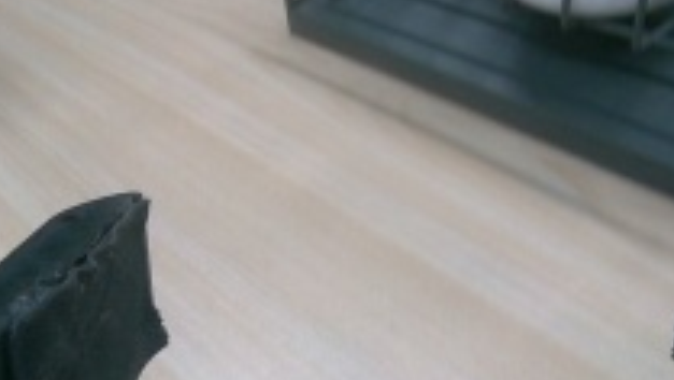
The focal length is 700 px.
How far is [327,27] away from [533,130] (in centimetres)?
11.8

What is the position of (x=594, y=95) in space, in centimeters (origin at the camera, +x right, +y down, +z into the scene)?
(9.7, -3.6, 25.9)

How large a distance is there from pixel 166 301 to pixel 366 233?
6.9 centimetres

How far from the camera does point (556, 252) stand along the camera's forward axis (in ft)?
0.735

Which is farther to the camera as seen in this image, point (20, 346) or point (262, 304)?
point (262, 304)

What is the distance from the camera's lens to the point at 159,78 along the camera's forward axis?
13.32 inches

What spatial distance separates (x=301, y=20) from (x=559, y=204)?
0.559ft

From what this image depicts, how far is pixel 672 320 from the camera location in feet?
0.653

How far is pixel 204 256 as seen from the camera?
23.9cm

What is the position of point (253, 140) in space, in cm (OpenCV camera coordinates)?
(-3.4, -2.1, 29.0)

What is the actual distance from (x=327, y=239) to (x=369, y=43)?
118mm

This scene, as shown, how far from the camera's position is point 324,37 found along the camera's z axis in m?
0.341

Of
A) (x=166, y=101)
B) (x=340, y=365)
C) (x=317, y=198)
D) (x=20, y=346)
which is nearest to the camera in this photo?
(x=20, y=346)

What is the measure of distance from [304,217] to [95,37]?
0.201 m

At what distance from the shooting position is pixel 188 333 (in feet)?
0.701

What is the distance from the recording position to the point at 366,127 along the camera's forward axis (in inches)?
11.39

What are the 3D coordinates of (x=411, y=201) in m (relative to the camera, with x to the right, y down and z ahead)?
(0.027, 0.004, 0.251)

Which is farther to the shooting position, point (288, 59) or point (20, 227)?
point (288, 59)

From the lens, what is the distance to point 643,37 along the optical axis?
229 millimetres

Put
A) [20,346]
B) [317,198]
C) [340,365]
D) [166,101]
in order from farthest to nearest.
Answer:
[166,101] → [317,198] → [340,365] → [20,346]

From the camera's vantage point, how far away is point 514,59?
28.4 centimetres

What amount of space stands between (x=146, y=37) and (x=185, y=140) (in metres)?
0.108
